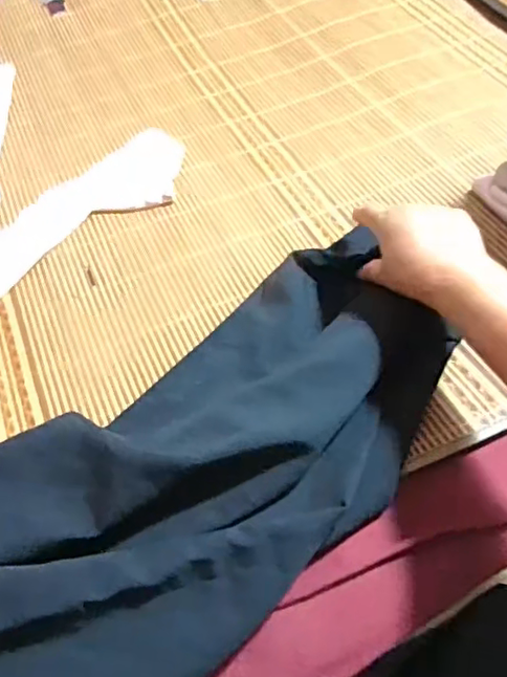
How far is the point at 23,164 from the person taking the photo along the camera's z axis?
0.730 metres

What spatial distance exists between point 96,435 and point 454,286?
0.280 meters

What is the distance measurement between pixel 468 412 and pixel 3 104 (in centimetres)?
69.6

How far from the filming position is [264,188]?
2.346ft

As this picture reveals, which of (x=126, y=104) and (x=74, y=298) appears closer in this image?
(x=74, y=298)

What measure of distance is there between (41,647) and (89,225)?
0.424 metres

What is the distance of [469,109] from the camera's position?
30.32 inches

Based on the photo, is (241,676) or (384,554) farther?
(384,554)

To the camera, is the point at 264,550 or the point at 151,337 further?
the point at 151,337

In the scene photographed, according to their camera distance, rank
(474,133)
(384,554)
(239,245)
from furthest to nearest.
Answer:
(474,133) > (239,245) > (384,554)

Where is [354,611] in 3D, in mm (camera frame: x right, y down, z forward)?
(66, 184, 442)

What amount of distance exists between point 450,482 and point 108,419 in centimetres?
27.8

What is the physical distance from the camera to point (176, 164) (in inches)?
28.81

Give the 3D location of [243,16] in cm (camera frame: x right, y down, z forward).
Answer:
(-1.8, -48.9, 93.9)

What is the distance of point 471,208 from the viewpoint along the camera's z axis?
2.242ft

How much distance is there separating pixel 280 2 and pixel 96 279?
0.595m

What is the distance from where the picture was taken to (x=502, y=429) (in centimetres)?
50.9

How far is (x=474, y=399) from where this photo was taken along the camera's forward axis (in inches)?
21.09

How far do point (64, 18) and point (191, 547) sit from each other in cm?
84.8

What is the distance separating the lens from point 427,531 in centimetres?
47.0

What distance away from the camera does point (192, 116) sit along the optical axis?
0.800 meters

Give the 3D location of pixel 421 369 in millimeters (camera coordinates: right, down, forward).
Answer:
(133, 24, 527)

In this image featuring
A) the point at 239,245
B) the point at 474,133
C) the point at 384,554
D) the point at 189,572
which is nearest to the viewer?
the point at 189,572
